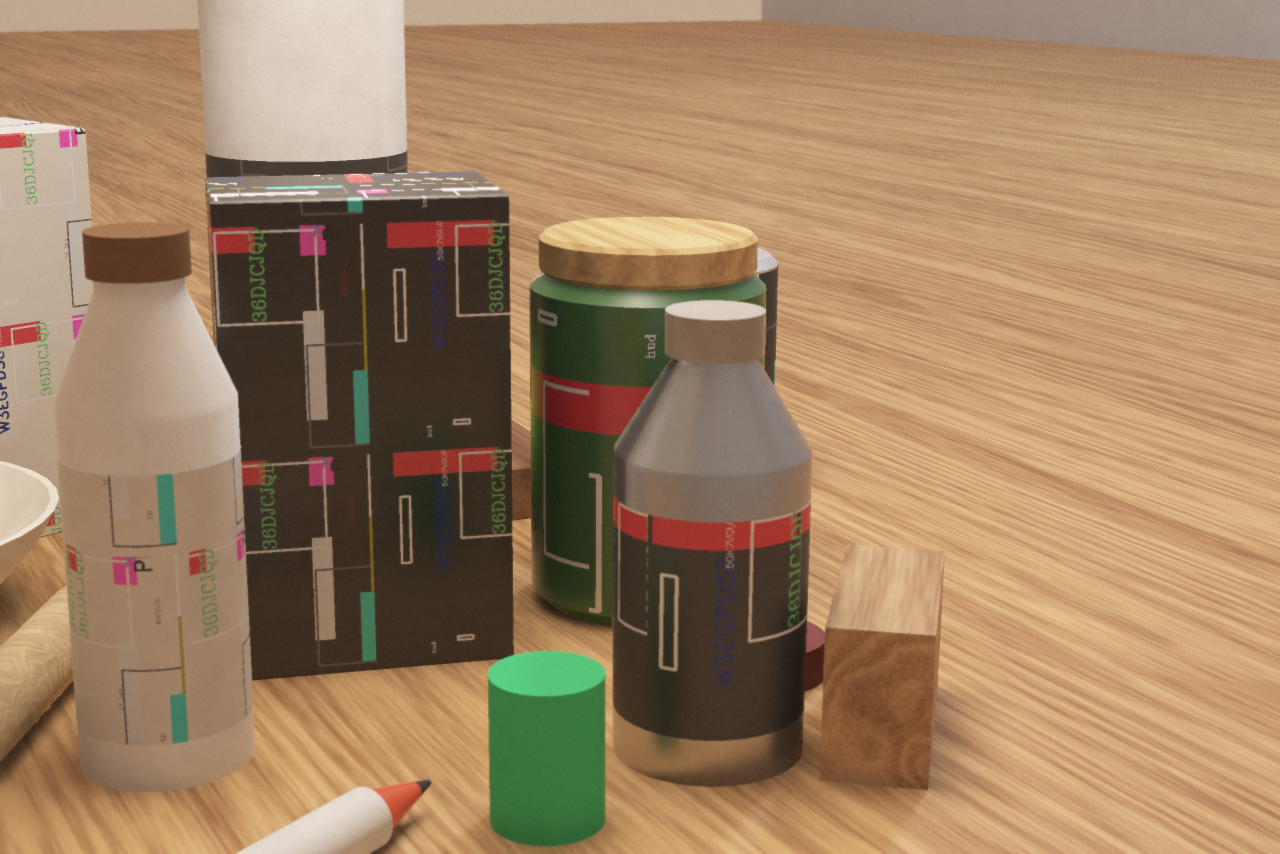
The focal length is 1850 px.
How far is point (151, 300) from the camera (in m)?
0.53
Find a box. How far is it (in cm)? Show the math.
Location: (369, 414)
Edges: (356, 174), (380, 669)
Size in the image = √((380 - 356)² + (669 - 174)²) = 496 px
Real size ≈ 17.2 cm
Depth = focal length × real size / size in the image = 1850 × 17.2 / 496 = 64.2 cm
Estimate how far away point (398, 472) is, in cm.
62.7
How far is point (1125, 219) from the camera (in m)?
1.71
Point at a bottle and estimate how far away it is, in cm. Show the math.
Location: (711, 561)
Edges: (705, 786), (716, 301)
Size in the image = √((716 - 705)² + (786 - 301)²) = 485 px
Real size ≈ 14.6 cm
Depth = focal length × real size / size in the image = 1850 × 14.6 / 485 = 55.7 cm
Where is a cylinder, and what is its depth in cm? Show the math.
Location: (547, 747)
Edges: (489, 749), (605, 749)
Size in the image = 605 - 489 = 116 px
Real size ≈ 3.3 cm
Depth = focal length × real size / size in the image = 1850 × 3.3 / 116 = 52.6 cm
